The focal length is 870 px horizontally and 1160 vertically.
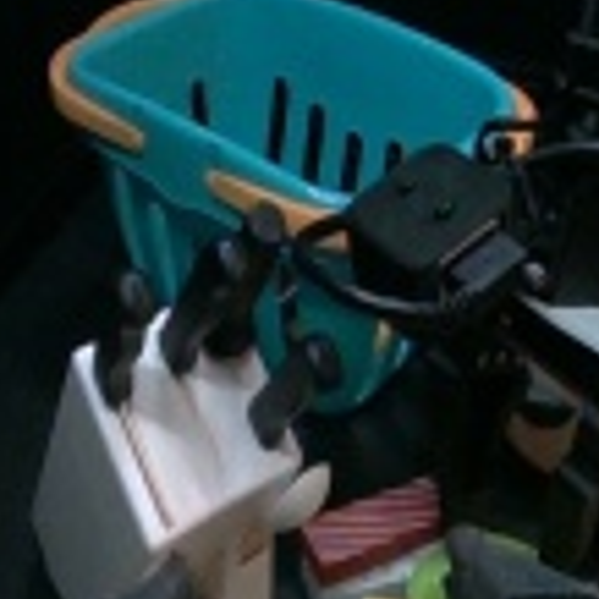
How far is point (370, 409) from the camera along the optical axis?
1.716ft

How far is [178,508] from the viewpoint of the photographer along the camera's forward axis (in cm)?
32.1

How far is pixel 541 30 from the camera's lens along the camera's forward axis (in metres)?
0.832

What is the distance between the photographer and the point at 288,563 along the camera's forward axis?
438mm

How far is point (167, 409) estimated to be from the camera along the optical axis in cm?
33.5

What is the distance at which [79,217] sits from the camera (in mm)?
662

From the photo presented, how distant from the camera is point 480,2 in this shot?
2.739ft

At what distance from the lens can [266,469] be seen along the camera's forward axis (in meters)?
0.338

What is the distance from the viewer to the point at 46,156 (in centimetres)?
66.1
